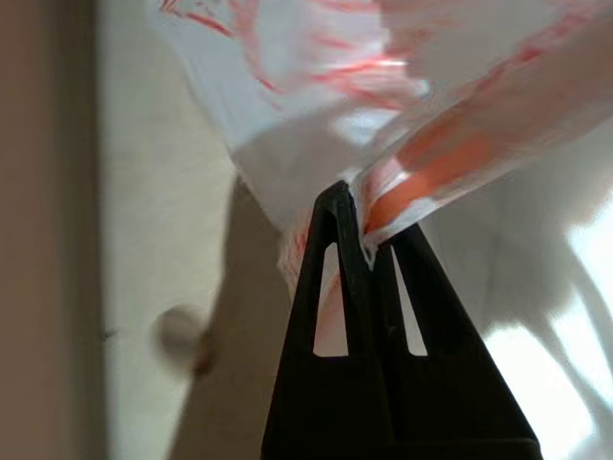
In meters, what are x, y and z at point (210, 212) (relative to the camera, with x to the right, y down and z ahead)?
(-0.069, -0.013, 0.373)

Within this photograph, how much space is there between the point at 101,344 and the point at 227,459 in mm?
134

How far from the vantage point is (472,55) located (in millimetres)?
269

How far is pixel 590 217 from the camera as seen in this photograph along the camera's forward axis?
280 millimetres

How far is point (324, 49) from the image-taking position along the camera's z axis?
0.301 metres

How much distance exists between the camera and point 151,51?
367 millimetres

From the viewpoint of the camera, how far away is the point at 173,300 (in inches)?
15.77

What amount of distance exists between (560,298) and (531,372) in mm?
47

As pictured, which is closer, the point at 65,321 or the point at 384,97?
the point at 384,97

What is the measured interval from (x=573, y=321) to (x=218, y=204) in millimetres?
235

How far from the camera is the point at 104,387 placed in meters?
0.428

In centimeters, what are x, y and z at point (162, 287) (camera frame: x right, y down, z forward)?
(-11.0, 4.4, 40.2)

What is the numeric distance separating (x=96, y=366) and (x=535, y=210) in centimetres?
34.2

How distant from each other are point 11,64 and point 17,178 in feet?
0.245

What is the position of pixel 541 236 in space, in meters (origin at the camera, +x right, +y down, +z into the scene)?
(0.131, 0.004, 0.291)

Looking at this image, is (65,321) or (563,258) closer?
(563,258)

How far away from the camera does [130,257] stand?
0.409 metres

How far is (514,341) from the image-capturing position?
0.306 meters

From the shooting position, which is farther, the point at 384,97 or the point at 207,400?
the point at 207,400

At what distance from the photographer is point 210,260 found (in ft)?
1.249

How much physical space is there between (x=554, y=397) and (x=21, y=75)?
391 mm
